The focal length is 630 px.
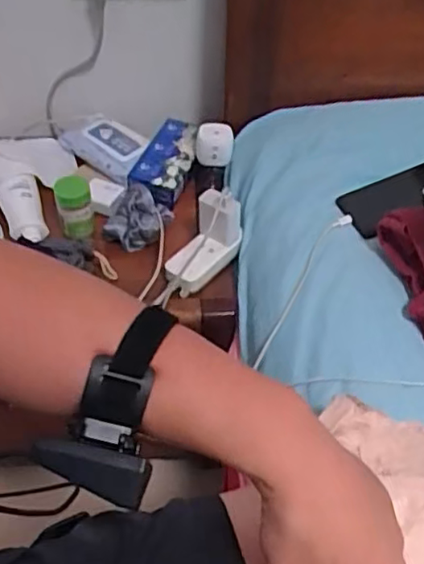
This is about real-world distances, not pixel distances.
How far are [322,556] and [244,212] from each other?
1.952ft

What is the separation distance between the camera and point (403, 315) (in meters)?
0.71

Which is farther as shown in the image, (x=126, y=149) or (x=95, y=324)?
(x=126, y=149)

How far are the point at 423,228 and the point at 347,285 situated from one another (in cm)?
10.9

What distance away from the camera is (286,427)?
0.35m

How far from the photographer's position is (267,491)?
353 millimetres

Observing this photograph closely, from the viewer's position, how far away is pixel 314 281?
0.76 meters

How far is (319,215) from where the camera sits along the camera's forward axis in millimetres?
823

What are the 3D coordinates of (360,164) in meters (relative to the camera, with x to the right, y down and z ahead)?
(0.199, -0.158, 0.852)

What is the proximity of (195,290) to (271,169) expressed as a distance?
0.21 m

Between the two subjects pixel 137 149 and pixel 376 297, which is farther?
pixel 137 149

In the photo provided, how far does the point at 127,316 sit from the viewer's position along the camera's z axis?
1.153 ft

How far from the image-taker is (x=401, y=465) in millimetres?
513

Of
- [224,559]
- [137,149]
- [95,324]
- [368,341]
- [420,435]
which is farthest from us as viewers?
[137,149]

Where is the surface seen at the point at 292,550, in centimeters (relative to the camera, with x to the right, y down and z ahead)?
(4.6, 15.3, 35.1)

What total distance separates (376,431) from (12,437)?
64.5 cm

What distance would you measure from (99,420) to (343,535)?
0.497 ft

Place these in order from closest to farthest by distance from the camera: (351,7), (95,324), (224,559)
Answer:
(95,324)
(224,559)
(351,7)

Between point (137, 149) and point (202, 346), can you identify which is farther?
point (137, 149)

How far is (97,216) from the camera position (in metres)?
0.92

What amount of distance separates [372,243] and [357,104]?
247 mm

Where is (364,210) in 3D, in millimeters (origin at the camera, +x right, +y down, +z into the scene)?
(197, -92, 814)

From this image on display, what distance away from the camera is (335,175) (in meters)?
0.85
